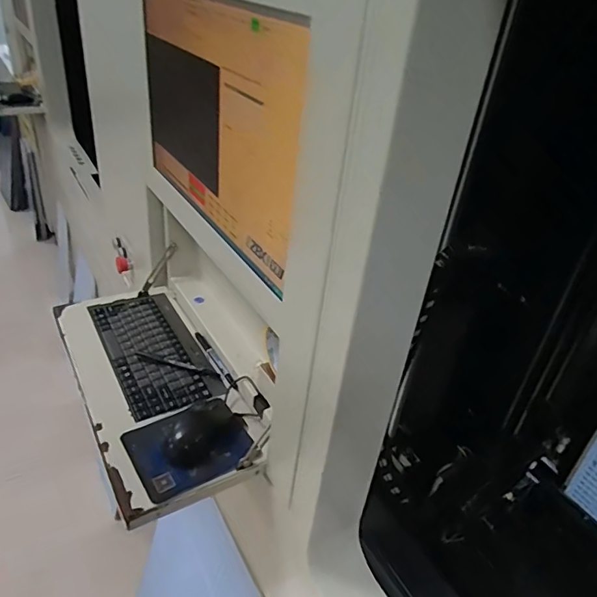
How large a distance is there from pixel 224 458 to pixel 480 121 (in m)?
0.514

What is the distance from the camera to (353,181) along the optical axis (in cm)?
36.3

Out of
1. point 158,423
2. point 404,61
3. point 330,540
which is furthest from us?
point 158,423

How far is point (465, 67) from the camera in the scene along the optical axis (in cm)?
32.3

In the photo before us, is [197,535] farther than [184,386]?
Yes

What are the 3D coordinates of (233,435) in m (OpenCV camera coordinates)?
(-0.087, 0.181, 0.665)

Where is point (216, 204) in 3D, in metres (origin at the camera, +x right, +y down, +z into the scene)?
(-0.100, -0.114, 0.608)

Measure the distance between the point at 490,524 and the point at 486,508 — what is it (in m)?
0.052

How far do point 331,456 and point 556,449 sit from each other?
1.245ft

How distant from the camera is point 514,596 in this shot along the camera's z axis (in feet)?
2.451

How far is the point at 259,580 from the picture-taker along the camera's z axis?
0.875 m

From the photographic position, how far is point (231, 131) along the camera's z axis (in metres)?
0.556

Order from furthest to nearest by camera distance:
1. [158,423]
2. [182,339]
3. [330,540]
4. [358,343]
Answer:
1. [182,339]
2. [158,423]
3. [330,540]
4. [358,343]

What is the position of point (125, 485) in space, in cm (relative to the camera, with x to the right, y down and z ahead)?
(-20.7, 22.3, 59.9)

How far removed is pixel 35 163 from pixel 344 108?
2353mm

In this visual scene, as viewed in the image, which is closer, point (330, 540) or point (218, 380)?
point (330, 540)

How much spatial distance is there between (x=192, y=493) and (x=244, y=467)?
0.228 feet

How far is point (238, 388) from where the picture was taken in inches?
29.22

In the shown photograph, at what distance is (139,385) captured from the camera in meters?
0.739

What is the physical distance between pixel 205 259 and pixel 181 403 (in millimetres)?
291

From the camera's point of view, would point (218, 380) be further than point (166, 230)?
No

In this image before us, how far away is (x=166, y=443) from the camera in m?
0.643

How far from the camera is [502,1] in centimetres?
30.8
